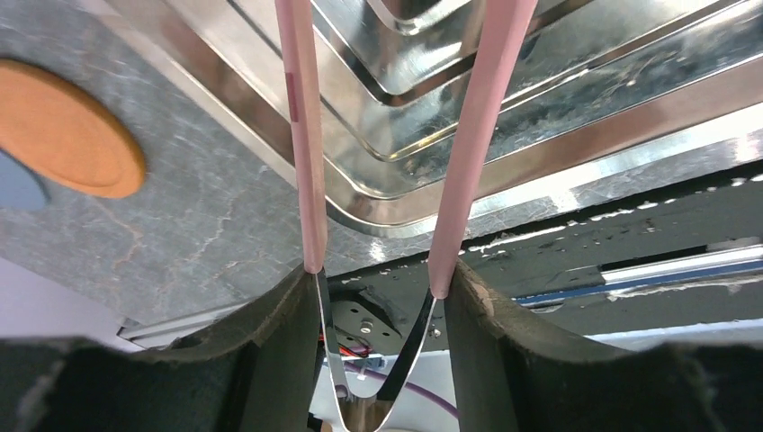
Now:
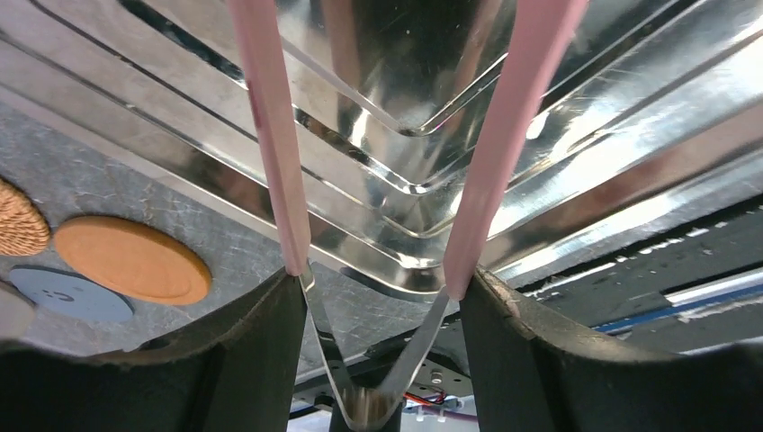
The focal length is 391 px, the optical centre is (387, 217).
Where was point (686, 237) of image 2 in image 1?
[636, 209]
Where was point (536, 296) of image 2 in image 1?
[483, 252]
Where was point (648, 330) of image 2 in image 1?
[577, 306]
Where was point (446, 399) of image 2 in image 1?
[371, 355]
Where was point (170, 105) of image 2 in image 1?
out of view
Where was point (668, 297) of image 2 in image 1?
[603, 274]
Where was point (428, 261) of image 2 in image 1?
[384, 191]
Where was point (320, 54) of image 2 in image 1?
out of view
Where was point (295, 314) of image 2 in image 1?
on the gripper
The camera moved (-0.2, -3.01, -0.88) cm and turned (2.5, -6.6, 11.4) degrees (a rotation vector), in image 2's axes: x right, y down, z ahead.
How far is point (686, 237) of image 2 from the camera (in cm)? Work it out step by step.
Match in image 1: (636, 209)
Lens distortion: small
Corrected for the turn = (636, 209) rotated by (-2.5, 6.6, -11.4) degrees = (698, 168)
Parallax in y = 168 - 237 = -69 px
Pixels from centre = 168 - 217 = -49 px
Depth = (focal length * move down - pixels from centre * move ahead) / parallax = (391 * (-3.01) - (-49) * (-0.88)) / (-69) = (-1176.91 - 43.12) / (-69) = -1220.03 / (-69) = 17.7 cm
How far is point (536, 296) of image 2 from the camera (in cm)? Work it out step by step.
Match in image 1: (483, 252)
Lens distortion: small
Corrected for the turn = (483, 252) rotated by (-2.5, 6.6, -11.4) degrees = (540, 246)
Parallax in y = 246 - 296 = -50 px
Pixels from centre = 246 - 217 = 29 px
Depth = (focal length * move down - pixels from centre * move ahead) / parallax = (391 * (-3.01) - 29 * (-0.88)) / (-50) = (-1176.91 - (-25.52)) / (-50) = -1151.39 / (-50) = 23.0 cm
